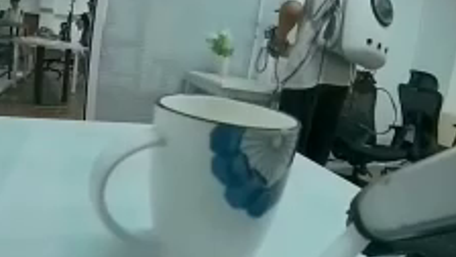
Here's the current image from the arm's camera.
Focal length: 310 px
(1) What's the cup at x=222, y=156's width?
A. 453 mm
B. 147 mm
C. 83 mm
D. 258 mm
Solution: C
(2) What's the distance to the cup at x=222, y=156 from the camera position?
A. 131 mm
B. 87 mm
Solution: A
